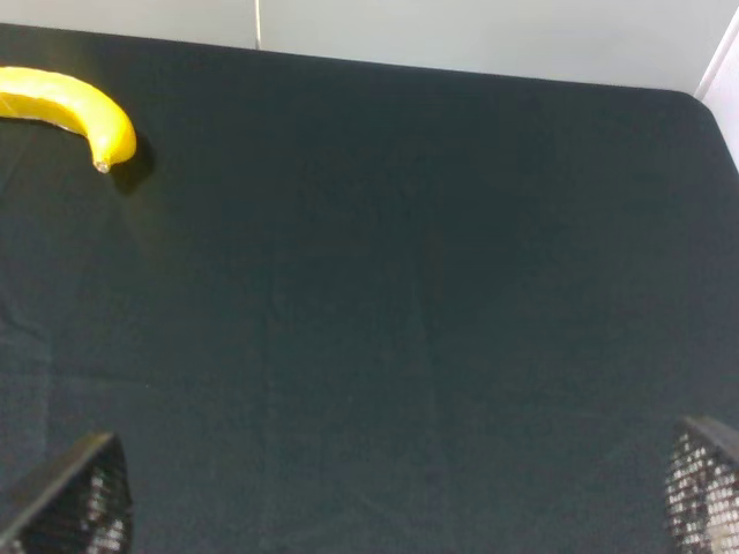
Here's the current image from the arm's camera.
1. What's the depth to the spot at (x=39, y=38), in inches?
22.8 in
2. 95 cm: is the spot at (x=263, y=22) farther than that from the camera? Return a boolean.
false
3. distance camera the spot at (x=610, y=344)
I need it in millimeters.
440 mm
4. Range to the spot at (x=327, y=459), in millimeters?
369 mm
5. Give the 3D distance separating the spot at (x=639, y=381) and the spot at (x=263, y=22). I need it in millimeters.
406 mm
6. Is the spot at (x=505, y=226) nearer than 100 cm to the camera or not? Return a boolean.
true
